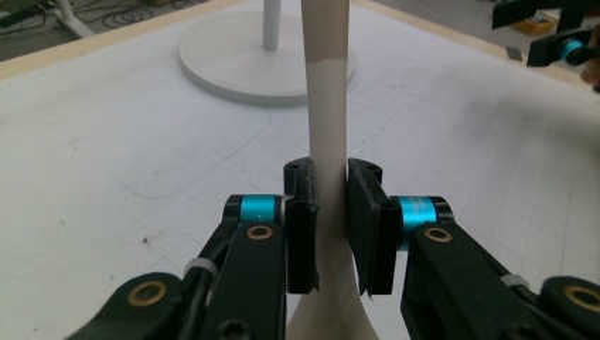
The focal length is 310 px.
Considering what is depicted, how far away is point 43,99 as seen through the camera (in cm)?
27.7

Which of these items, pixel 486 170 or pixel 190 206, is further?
pixel 486 170

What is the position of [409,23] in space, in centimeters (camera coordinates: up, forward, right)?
(25.6, 53.2, 19.1)

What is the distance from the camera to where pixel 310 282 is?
3.22 inches

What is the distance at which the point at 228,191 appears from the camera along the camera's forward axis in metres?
0.23

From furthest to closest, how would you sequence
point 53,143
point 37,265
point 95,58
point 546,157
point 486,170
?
1. point 95,58
2. point 546,157
3. point 486,170
4. point 53,143
5. point 37,265

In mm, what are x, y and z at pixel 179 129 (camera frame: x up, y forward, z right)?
(36, 269, -106)

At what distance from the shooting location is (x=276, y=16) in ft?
1.10

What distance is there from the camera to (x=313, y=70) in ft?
0.32

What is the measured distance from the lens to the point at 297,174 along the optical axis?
9.1 centimetres

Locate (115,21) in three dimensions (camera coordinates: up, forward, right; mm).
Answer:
(852, 1752, -1063)

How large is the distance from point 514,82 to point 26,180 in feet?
1.71

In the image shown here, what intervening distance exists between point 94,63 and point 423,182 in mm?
354

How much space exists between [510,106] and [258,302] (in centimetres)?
40.7

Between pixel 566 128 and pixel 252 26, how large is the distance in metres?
0.39

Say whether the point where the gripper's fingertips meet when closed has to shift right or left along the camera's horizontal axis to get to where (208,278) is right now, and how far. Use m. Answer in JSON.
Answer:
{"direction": "left", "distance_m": 0.029}

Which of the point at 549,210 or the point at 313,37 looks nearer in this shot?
the point at 313,37

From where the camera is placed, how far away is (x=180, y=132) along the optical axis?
0.27 meters

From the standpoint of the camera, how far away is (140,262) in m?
0.19

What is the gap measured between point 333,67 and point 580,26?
1.104ft

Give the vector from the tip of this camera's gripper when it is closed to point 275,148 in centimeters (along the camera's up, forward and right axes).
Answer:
(2.7, 15.3, -3.1)

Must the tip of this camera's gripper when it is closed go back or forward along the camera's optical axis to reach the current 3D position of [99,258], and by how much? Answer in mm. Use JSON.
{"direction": "forward", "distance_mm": 71}

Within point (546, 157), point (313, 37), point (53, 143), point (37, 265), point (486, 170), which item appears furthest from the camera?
point (546, 157)

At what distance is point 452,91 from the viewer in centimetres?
36.5

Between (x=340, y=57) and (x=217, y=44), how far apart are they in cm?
30.4

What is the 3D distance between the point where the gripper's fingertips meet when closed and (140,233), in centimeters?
14.6

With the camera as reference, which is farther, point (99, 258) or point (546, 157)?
point (546, 157)
